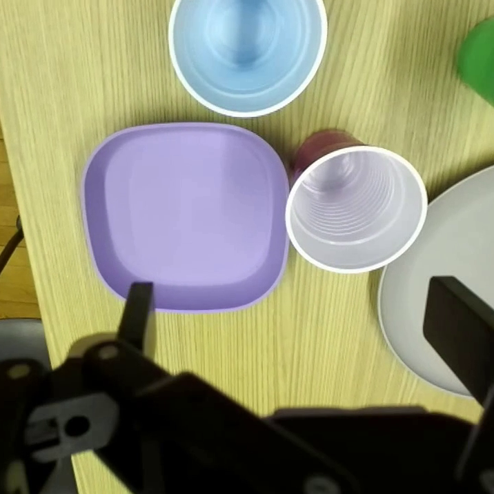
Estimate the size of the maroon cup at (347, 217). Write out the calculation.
Actual span ≈ 10.6 cm
Edges: (326, 269), (377, 147)
Span in the image = √((377 - 326)² + (269 - 147)²) = 132 px
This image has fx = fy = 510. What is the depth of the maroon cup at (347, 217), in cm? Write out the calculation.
Depth = focal length · actual span / span in the image = 510 · 10.6 / 132 = 41.0 cm
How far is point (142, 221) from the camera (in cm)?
48.5
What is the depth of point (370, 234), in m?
0.405
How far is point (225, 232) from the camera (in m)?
0.480
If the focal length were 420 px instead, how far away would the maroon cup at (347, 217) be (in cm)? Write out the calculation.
Depth = focal length · actual span / span in the image = 420 · 10.6 / 132 = 33.7 cm
